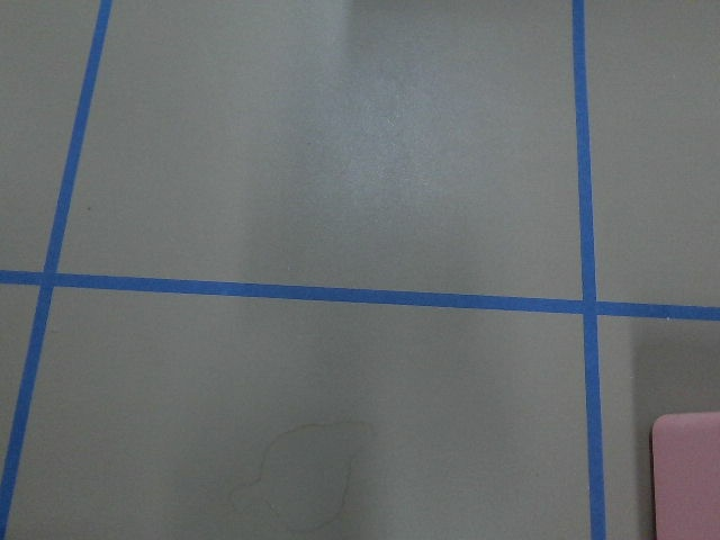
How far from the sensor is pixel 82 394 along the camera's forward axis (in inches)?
14.55

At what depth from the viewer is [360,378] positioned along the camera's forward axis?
371 millimetres

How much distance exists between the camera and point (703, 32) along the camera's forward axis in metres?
0.431

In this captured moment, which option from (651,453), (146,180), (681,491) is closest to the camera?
(681,491)

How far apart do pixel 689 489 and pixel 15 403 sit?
1.468 ft

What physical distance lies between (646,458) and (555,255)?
6.01 inches

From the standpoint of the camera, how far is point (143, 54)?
0.431 m

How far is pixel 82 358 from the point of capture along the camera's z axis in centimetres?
37.5

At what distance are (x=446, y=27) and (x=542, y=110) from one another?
0.107 m

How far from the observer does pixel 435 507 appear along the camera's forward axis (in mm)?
351

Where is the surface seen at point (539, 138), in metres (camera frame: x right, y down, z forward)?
(0.141, -0.102, 0.411)

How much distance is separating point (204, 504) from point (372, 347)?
0.513 feet

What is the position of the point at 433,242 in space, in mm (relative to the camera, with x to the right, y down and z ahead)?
(55, -20, 393)

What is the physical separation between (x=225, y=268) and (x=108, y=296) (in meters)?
0.088

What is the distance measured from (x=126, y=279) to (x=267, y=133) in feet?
0.510

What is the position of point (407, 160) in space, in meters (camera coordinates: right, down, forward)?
(0.036, -0.085, 0.408)

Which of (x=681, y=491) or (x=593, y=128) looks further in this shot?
(x=593, y=128)

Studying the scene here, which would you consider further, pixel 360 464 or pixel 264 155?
pixel 264 155

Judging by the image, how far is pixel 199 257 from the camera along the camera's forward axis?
1.285ft

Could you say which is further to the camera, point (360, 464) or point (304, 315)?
point (304, 315)

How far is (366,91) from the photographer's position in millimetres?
421

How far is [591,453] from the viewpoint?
35.8cm

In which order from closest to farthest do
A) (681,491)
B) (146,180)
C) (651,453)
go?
(681,491) < (651,453) < (146,180)
